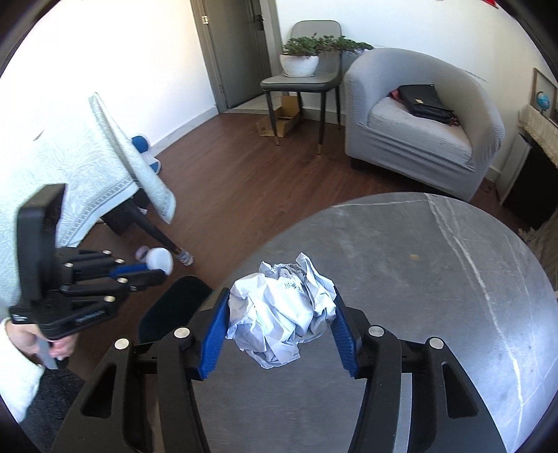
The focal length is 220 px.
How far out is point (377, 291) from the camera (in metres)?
0.152

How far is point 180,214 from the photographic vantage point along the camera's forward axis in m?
1.019

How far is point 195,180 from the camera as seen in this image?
118.6 centimetres

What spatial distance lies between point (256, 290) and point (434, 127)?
964 mm

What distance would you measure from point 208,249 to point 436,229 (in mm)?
819

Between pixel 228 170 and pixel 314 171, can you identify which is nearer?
pixel 314 171

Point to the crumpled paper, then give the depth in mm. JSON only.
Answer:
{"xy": [282, 313], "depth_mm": 94}

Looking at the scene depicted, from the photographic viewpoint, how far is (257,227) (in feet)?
2.934

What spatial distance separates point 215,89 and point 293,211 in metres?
1.746

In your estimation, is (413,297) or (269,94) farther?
(269,94)

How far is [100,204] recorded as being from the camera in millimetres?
387

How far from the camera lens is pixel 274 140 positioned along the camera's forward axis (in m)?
1.347

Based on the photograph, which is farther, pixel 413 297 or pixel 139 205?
pixel 139 205

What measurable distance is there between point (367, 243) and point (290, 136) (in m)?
1.373

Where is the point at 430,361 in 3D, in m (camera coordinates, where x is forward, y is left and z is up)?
(0.052, -0.054, -0.045)

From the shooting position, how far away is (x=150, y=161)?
1.386m

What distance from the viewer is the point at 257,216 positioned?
933 millimetres

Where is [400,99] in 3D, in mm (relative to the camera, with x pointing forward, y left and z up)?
(817, -634, 707)
